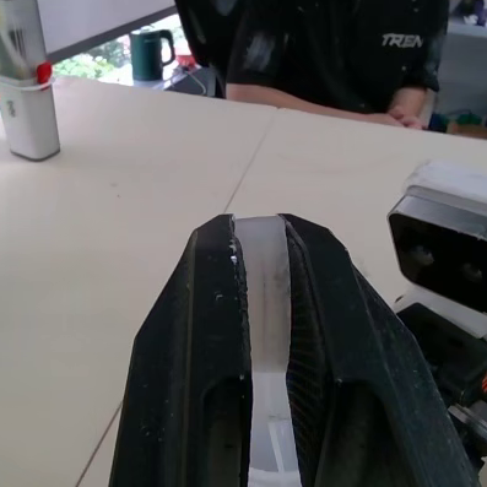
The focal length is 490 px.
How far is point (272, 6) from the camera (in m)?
0.896
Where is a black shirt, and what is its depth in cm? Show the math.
Pixel: (341, 16)
Edge pixels: (246, 5), (445, 31)
Apparent size = √((445 - 246)² + (31 - 5)²) = 201 px
True size ≈ 40.3 cm
Depth = focal length · true size / apparent size = 490 · 40.3 / 201 = 98.2 cm
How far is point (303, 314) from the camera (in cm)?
7.2
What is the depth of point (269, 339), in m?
0.085
